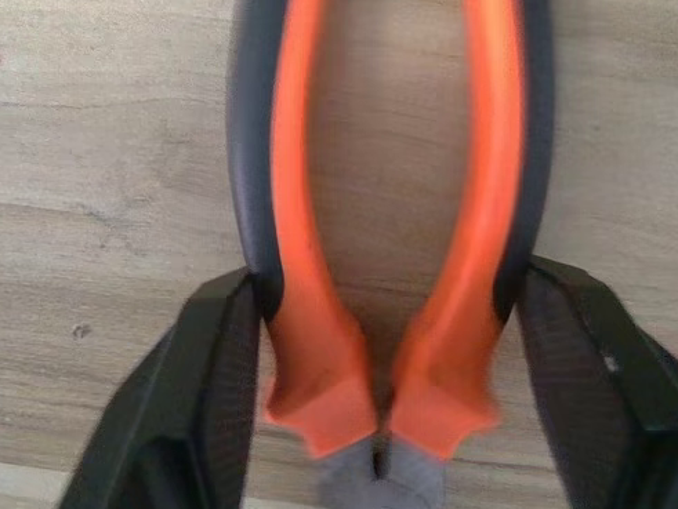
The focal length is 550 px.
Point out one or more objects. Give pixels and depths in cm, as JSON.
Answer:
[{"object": "pliers", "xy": [300, 177], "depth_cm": 8.7}]

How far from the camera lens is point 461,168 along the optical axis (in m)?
0.10

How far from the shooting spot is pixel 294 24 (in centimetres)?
8.7

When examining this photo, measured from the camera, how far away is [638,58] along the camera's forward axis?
9.5 centimetres

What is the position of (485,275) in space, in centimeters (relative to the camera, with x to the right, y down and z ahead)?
(2.4, 0.3, 8.8)

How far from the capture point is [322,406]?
0.09 metres

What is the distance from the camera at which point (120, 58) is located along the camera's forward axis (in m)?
0.10

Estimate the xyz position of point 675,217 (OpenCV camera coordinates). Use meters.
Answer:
(0.065, -0.007, 0.103)

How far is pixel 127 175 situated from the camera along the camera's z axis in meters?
0.10

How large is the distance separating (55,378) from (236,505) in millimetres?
63

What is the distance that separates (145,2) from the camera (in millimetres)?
96

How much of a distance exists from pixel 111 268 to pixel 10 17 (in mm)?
51

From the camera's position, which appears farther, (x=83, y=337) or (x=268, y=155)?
(x=83, y=337)

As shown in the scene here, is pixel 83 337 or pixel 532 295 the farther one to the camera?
pixel 83 337

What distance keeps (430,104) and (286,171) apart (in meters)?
0.03

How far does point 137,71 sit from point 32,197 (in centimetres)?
3.4

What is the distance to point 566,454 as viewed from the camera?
7.8 centimetres
